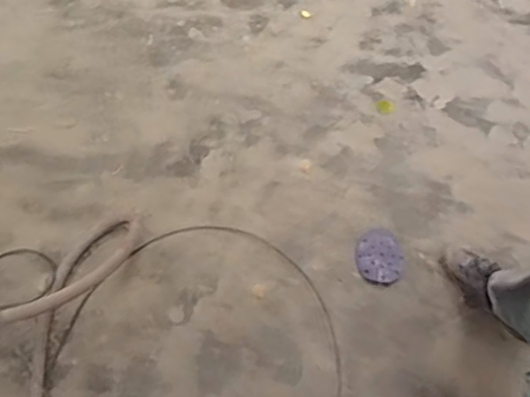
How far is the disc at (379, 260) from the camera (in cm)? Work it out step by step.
Edges: (379, 228), (379, 285)
Real span ≈ 14.8 cm
Span in the image = 285 − 228 = 57 px
Focal length ≈ 590 px
Distance from the camera = focal length × real span ÷ span in the image = 590 × 14.8 ÷ 57 = 153.2 cm
